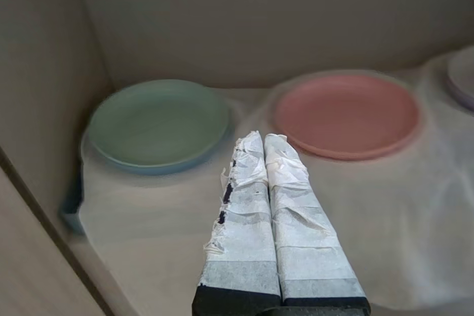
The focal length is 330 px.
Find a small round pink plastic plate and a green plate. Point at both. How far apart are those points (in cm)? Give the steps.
Small round pink plastic plate: at (346, 114), depth ≈ 49.6 cm
Green plate: at (159, 122), depth ≈ 49.9 cm
Difference in the image plane ≈ 28.3 cm
Depth difference = 49.9 − 49.6 = 0.3 cm
Total distance = √(difference in the image plane² + depth difference²) = √(28.3² + 0.3²) = 28.3 cm
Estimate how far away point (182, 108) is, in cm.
52.6
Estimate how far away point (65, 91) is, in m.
0.460
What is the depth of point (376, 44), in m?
0.634
